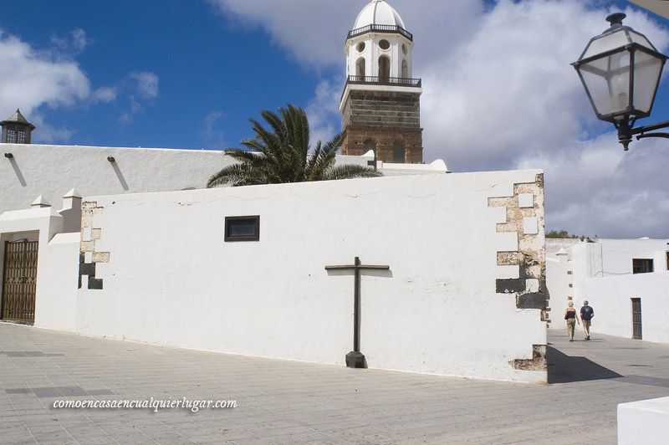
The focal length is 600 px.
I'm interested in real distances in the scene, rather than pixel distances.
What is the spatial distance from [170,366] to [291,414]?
3179 millimetres

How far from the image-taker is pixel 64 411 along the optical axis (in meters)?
5.73

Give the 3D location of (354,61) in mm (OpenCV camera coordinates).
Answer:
(1194, -9384, 35219)

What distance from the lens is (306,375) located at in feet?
27.7

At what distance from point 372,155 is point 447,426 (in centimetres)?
1913

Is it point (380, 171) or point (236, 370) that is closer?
point (236, 370)

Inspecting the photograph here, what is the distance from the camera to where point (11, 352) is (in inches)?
356

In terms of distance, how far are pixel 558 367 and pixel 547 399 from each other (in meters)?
3.73

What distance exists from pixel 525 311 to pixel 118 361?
5939 millimetres

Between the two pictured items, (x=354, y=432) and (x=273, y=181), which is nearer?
(x=354, y=432)

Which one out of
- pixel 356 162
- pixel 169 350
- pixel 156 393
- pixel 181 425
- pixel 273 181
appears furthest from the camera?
pixel 356 162

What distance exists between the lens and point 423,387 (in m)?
7.98

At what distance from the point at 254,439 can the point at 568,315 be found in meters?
15.5

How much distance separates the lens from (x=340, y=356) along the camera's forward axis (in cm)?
955

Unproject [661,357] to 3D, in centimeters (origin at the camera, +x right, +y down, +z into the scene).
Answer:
(749, 310, 1385)

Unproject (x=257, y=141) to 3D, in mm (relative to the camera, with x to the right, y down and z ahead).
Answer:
(-2397, -2500, 18719)

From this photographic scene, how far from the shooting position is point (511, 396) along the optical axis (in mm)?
7594

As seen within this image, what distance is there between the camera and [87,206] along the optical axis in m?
12.0

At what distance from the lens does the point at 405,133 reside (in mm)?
34562

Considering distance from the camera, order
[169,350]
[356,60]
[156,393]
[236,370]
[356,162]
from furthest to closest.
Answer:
[356,60] → [356,162] → [169,350] → [236,370] → [156,393]

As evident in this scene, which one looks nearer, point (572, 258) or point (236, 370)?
point (236, 370)

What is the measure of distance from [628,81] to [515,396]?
189 inches

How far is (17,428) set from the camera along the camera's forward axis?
16.5 feet
